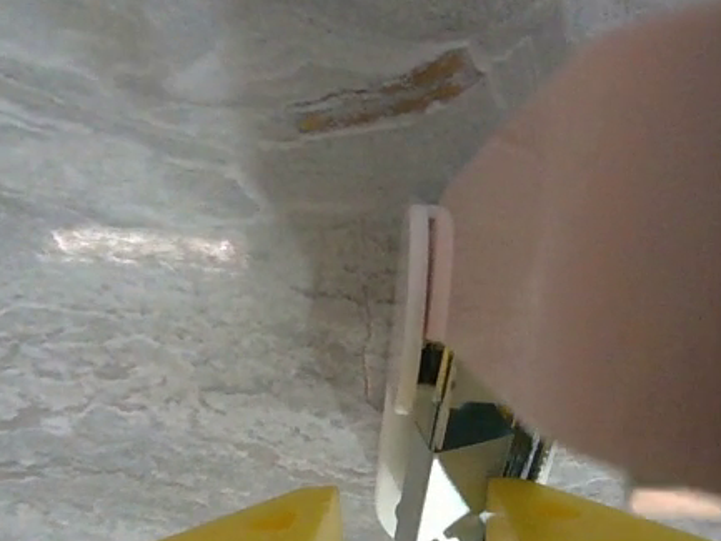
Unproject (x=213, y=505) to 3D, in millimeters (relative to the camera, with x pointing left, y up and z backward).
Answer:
(26, -43, -120)

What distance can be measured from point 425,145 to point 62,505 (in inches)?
3.71

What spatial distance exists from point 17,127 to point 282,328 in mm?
45

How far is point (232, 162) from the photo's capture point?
8.9 cm

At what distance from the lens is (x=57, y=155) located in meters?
0.090

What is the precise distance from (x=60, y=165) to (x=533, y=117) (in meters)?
0.063

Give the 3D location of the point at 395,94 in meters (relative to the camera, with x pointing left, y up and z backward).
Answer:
(-0.005, 0.022, -0.083)

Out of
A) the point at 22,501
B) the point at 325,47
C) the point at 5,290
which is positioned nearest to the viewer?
the point at 325,47

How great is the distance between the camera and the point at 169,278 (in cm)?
9.8

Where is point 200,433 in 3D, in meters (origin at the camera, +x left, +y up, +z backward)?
(0.027, -0.028, -0.112)

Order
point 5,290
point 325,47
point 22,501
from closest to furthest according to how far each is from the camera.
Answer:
point 325,47 < point 5,290 < point 22,501

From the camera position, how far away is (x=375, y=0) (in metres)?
0.077

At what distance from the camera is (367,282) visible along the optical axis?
0.096 meters

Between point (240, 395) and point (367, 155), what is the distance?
0.151 ft

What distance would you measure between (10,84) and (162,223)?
2.5cm

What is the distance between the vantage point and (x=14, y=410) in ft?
0.368

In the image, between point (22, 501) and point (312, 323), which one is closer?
point (312, 323)

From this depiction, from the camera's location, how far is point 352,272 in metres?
0.095

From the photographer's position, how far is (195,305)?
10.0 centimetres

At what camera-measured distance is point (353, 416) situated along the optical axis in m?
0.108

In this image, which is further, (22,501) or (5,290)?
(22,501)

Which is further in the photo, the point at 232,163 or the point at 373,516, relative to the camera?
the point at 373,516
